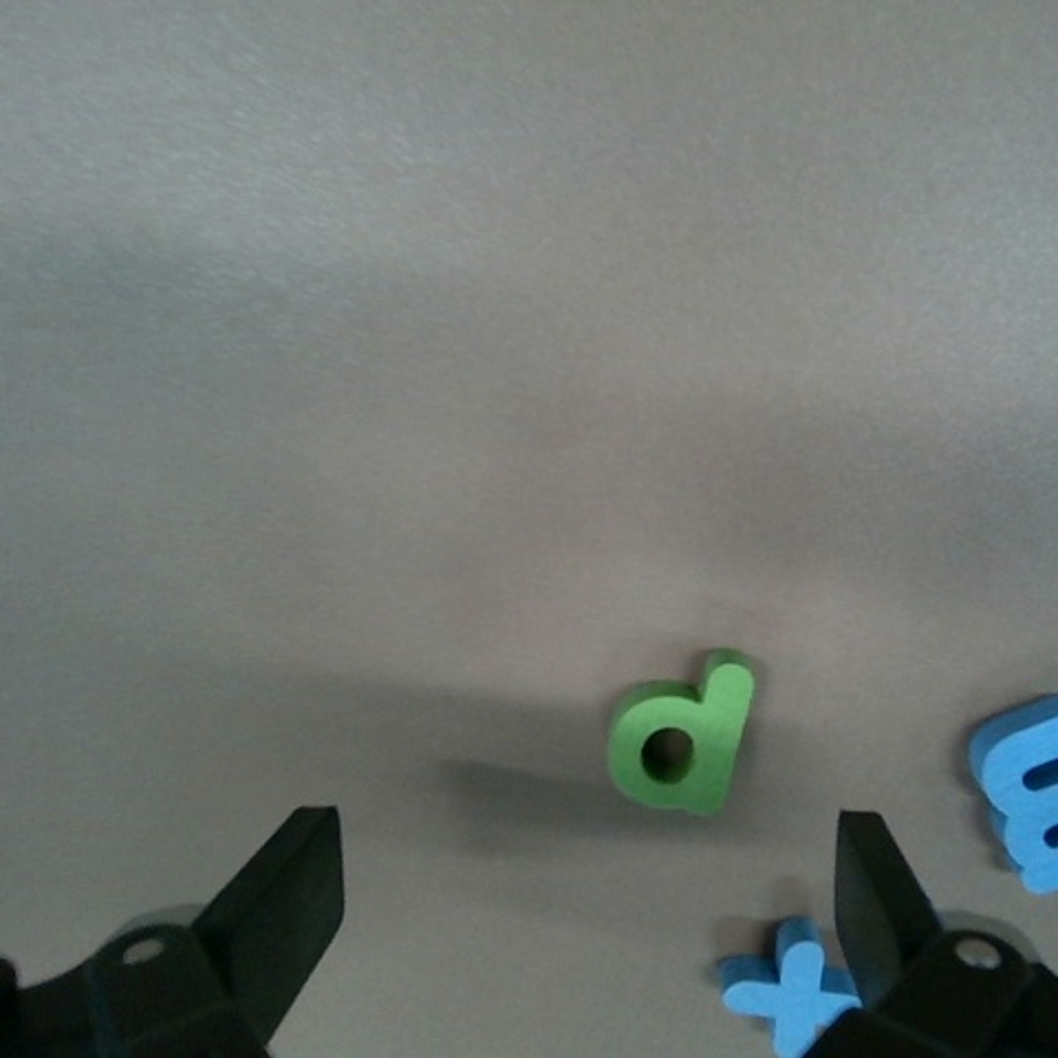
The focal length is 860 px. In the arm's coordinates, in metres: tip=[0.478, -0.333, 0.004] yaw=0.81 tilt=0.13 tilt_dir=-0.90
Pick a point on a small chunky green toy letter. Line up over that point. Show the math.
Small chunky green toy letter: at (675, 737)
Going straight down, the gripper lands at: (592, 832)
Offset right in the image ≈ 0.018 m
Offset up in the image ≈ 0.022 m
Image right, in the arm's axes = (cos(yaw), sin(yaw)) = (cos(0.81), sin(0.81)) = (0.689, 0.724)
Image up, in the arm's axes = (-sin(yaw), cos(yaw)) = (-0.724, 0.689)
Move = offset right × image right + offset up × image up = 0.018 × (0.689, 0.724) + 0.022 × (-0.724, 0.689) = (-0.004, 0.028) m
Target = tip + move = (0.478, -0.333) + (-0.004, 0.028) = (0.474, -0.305) m
Distance to move = √((-0.004)² + 0.028²) = 0.028 m
Lined up before the move (within 0.02 m)? 0.028 ≥ 0.02, so no
